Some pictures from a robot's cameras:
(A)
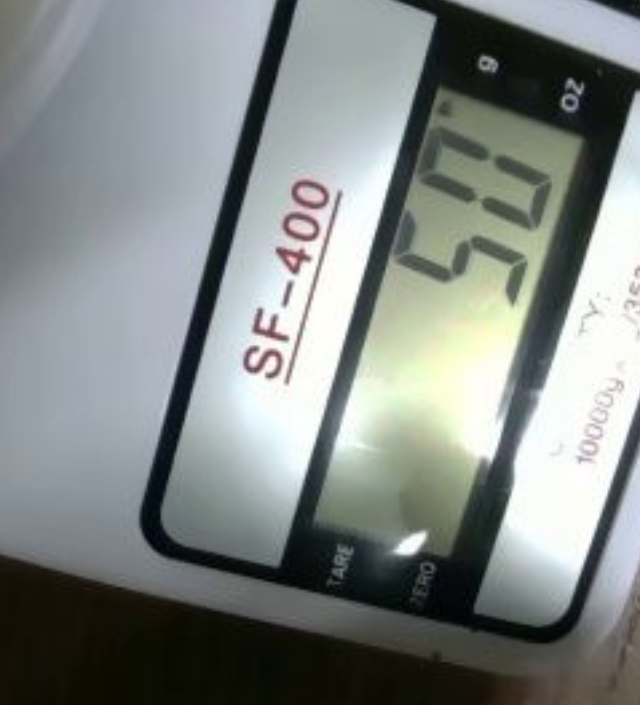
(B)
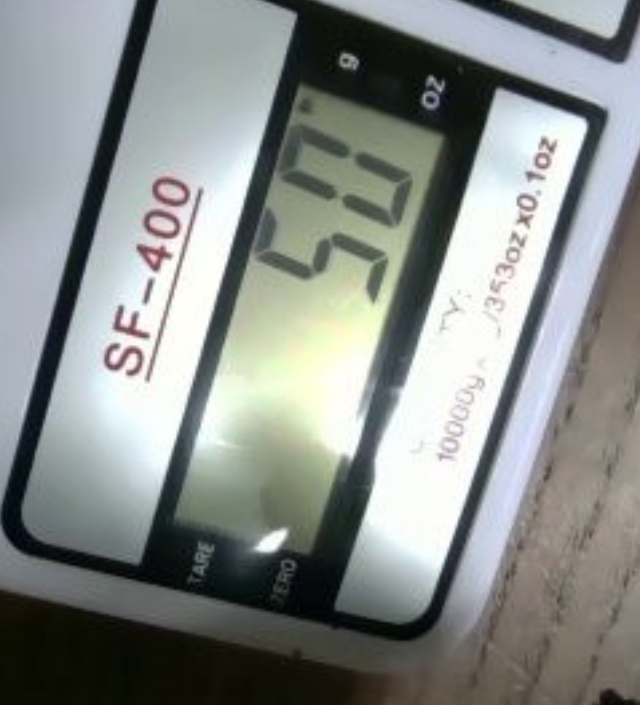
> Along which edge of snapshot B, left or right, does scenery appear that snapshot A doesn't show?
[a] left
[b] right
[b] right
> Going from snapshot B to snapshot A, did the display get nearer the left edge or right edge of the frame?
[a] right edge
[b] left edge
[a] right edge
